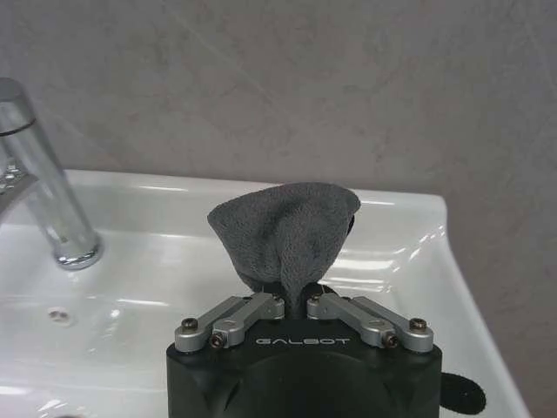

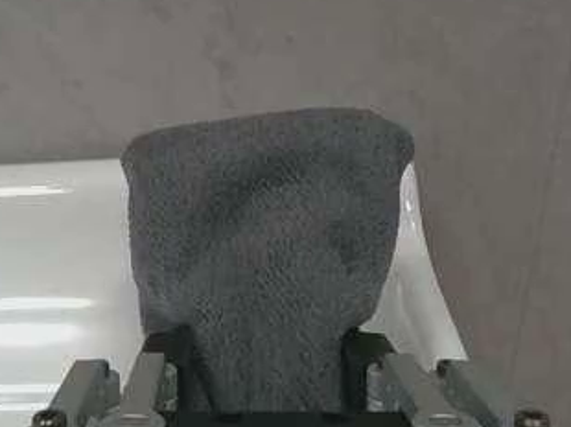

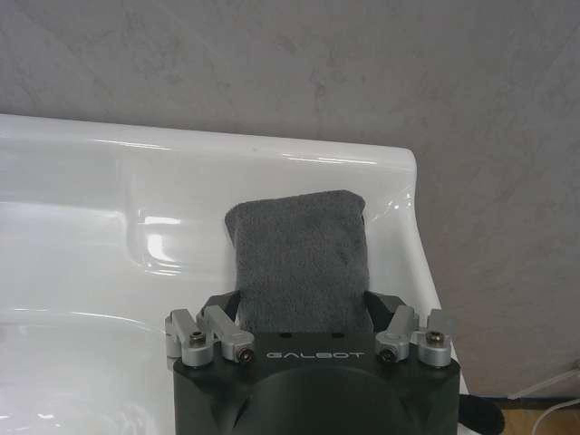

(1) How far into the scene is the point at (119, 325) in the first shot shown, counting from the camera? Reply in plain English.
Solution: It's about 34.9 centimetres away.
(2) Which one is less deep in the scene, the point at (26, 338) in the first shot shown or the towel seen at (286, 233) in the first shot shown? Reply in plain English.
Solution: the towel seen at (286, 233) in the first shot shown
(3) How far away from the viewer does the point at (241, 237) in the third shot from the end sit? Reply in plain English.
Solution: Roughly 18.7 centimetres.
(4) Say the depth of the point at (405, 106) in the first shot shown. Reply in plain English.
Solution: 32.5 centimetres from the camera.
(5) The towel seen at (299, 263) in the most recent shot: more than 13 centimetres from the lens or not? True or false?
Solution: True
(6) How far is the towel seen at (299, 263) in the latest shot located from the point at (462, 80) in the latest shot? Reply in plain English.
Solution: Close to 17.3 centimetres.
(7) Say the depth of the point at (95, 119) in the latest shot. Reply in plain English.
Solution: Around 26.1 centimetres.
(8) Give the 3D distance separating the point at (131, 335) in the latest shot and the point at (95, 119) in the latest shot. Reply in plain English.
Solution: About 16.1 centimetres apart.
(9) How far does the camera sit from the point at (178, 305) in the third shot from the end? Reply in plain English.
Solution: That's 34.3 centimetres.
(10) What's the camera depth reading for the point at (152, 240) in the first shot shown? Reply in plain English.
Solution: 39.3 centimetres.
